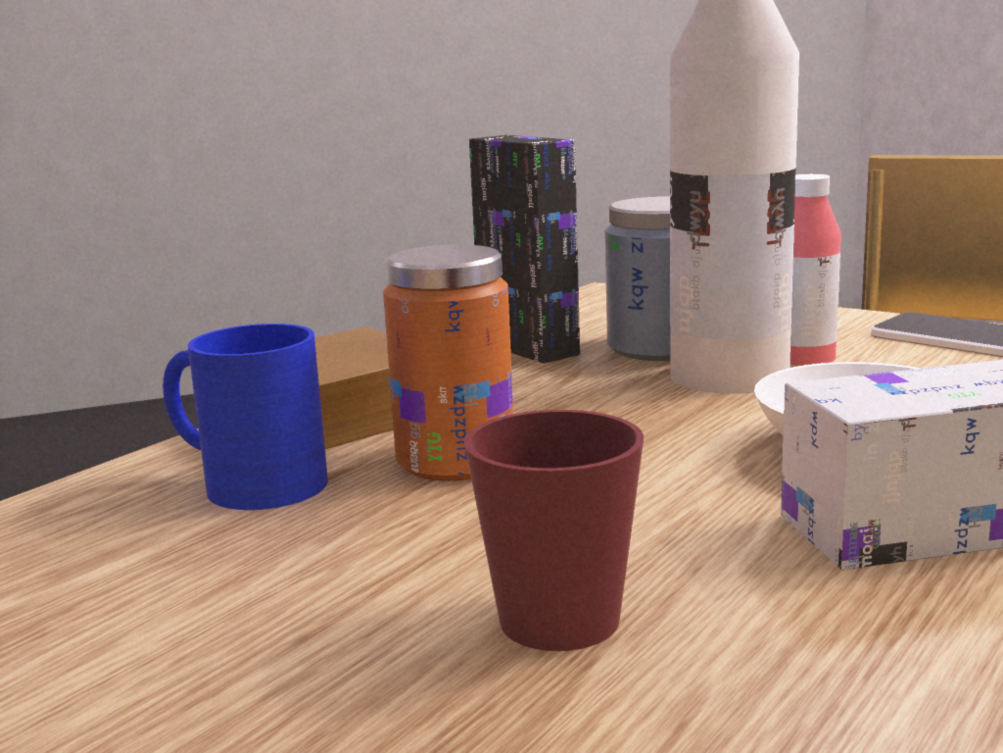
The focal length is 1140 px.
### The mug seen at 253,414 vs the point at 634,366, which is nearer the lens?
It looks like the mug seen at 253,414 is nearer.

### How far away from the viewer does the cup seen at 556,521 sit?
45.9 centimetres from the camera.

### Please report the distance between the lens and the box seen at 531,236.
That's 88.8 centimetres.

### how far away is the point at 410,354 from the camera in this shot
Roughly 65.5 centimetres from the viewpoint.

